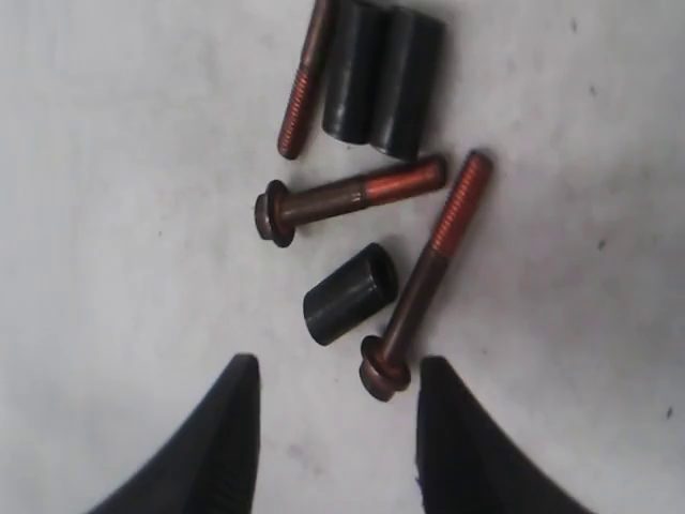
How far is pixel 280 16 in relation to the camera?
0.159m

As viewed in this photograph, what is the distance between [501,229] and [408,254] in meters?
0.030

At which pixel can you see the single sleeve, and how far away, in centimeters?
[348,292], 16.1 centimeters

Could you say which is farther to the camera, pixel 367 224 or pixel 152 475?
pixel 367 224

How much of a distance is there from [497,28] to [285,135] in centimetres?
6.7

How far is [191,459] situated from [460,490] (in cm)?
4.4

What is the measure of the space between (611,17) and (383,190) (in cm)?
6.8

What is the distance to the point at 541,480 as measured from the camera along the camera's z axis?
84mm

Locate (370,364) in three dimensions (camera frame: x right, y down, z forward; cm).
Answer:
(0.7, 4.0, 16.5)

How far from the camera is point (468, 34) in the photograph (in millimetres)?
137

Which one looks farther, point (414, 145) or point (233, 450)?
point (414, 145)

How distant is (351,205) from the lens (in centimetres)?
15.9

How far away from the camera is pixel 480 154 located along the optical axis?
0.142 m

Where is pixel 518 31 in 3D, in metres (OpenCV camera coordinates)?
(0.042, -0.049, 0.132)

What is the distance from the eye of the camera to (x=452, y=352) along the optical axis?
0.170 meters

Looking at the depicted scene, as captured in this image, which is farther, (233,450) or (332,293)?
(332,293)

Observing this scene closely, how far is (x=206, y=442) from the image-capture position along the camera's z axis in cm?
8.9

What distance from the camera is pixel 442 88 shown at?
14.3cm
